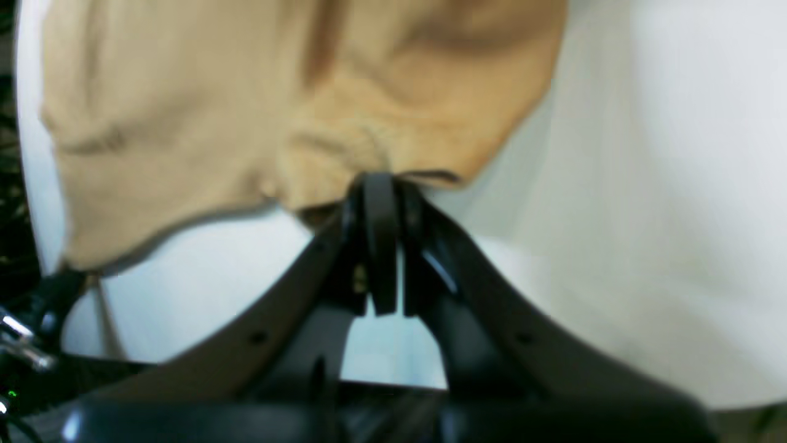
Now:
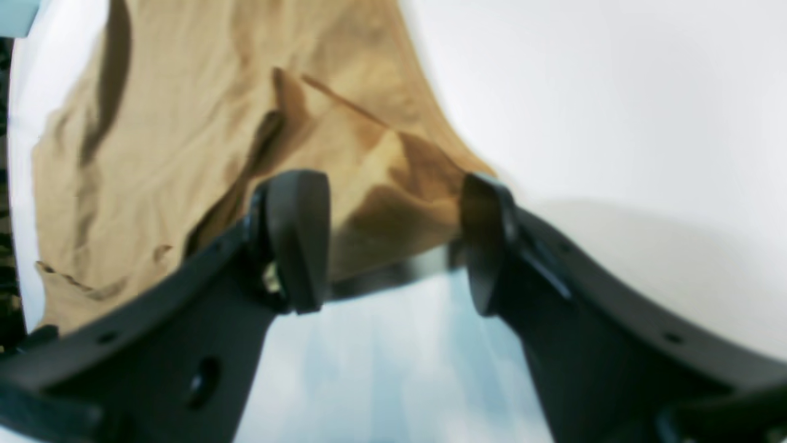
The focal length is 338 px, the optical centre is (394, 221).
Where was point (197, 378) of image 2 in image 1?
on the gripper
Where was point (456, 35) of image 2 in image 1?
out of view
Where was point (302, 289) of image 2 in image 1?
on the gripper
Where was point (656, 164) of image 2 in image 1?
out of view
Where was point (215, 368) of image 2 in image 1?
on the gripper
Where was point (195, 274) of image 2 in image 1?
on the gripper
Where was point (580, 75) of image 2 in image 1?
out of view
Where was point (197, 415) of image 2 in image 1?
on the gripper
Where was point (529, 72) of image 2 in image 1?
out of view
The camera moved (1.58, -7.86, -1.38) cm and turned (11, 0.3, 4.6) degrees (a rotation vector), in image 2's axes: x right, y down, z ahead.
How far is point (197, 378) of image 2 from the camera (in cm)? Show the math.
Match in image 1: it moves with the camera, so can't triangulate
Depth by eye ≈ 6.5 cm
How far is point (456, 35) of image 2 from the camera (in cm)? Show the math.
Match in image 1: out of view, so can't triangulate
Depth by eye ≈ 13.6 cm
